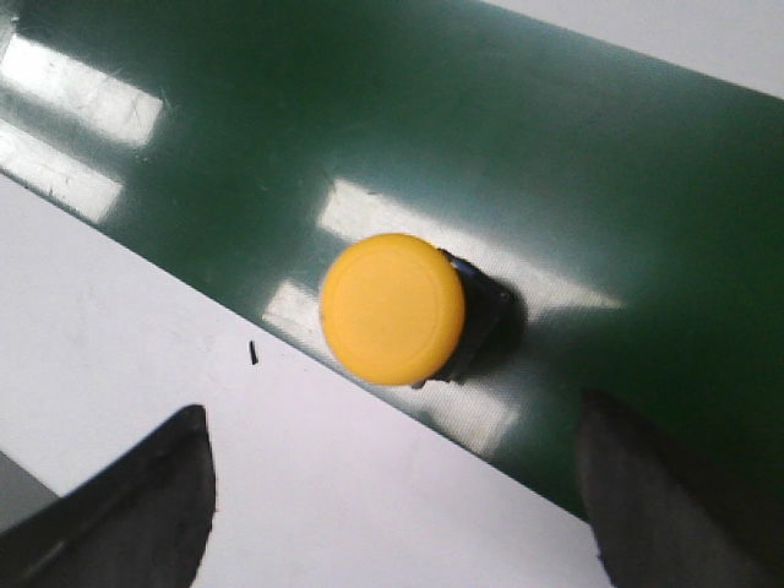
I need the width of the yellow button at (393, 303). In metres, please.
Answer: 0.036 metres
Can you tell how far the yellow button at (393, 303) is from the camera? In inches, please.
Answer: 5.8 inches
